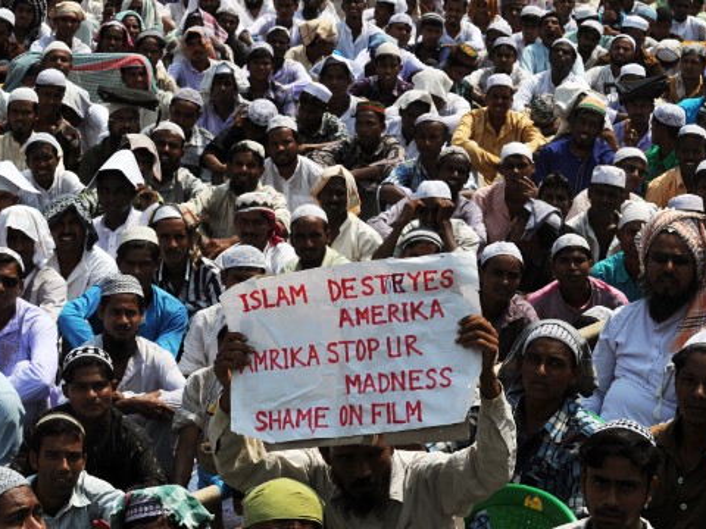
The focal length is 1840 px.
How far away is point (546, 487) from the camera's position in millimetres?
7119

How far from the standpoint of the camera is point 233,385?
619cm

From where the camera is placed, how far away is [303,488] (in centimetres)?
614

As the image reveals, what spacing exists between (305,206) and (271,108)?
3.22 meters

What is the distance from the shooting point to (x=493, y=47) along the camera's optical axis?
54.0ft

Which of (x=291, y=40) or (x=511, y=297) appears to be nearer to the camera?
(x=511, y=297)

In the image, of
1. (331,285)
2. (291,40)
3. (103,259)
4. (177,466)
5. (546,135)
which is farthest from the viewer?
(291,40)

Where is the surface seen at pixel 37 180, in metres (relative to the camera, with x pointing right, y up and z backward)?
(-2.15, 0.58, -12.54)

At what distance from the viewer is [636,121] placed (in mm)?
14653

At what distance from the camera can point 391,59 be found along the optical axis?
1547 cm

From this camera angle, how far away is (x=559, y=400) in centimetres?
724

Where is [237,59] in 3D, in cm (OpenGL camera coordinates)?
(-111, 196, -1760)

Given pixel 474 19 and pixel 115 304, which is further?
pixel 474 19

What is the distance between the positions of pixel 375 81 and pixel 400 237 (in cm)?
495

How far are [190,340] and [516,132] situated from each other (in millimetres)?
5160

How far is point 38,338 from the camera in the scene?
364 inches

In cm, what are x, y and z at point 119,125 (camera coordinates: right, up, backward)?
(-170, 101, -1340)

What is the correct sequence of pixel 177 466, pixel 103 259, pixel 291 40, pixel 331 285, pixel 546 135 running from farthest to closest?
pixel 291 40 > pixel 546 135 > pixel 103 259 > pixel 177 466 > pixel 331 285

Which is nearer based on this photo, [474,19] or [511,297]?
[511,297]

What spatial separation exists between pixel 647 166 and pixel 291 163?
2.68m

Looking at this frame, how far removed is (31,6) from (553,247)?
8649 mm

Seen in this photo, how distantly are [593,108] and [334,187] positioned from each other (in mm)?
2394

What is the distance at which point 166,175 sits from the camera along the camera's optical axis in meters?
12.9
